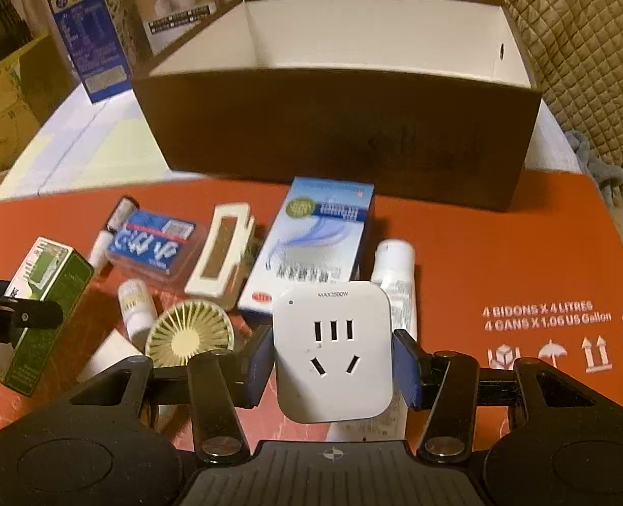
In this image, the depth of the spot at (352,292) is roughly 13.4 centimeters.
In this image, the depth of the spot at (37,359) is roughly 20.3 centimeters.
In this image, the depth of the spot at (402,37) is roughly 41.7 centimeters.
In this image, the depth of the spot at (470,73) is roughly 42.4 centimeters.
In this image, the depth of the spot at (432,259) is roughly 27.8 centimeters.
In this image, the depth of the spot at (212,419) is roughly 6.7 centimeters.
